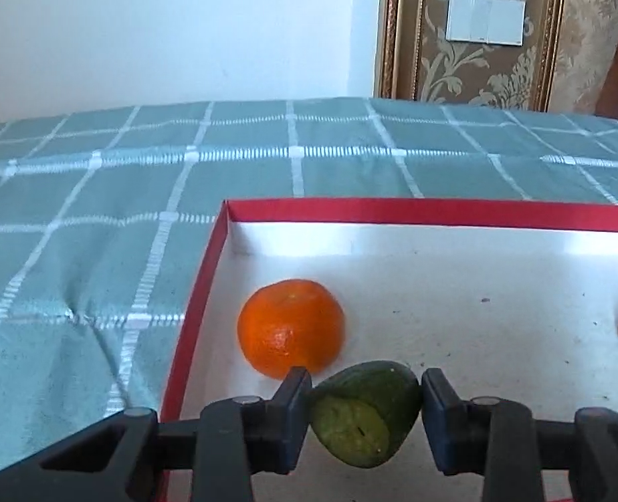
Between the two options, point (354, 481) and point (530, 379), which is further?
point (530, 379)

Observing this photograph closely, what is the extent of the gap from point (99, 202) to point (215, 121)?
0.19m

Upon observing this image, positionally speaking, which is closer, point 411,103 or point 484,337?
point 484,337

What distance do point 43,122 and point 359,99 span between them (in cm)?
38.3

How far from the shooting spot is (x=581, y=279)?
265 millimetres

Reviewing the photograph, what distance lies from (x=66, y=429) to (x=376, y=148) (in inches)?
13.19

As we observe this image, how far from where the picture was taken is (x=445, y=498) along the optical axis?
15.5 centimetres

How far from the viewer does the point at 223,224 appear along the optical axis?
26.5 cm

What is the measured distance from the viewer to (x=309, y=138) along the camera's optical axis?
1.504 ft

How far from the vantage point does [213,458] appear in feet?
0.26

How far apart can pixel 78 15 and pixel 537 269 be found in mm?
716

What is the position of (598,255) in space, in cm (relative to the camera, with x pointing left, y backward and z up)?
(-18.7, -28.5, -0.2)

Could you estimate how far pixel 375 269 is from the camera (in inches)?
10.72

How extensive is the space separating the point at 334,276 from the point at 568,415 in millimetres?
140

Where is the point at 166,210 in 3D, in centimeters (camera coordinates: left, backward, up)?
(10.0, -33.8, 2.8)

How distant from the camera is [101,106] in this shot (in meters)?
0.73

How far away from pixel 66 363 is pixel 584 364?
24.7 centimetres

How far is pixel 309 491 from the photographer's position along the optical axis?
0.16m

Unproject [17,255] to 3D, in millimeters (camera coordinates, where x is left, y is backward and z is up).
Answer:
(193, -289, -2)

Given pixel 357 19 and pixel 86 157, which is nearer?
pixel 86 157

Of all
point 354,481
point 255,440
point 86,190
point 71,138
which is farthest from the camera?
point 71,138

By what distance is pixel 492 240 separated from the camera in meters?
0.28

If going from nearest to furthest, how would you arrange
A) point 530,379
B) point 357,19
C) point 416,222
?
point 530,379 → point 416,222 → point 357,19
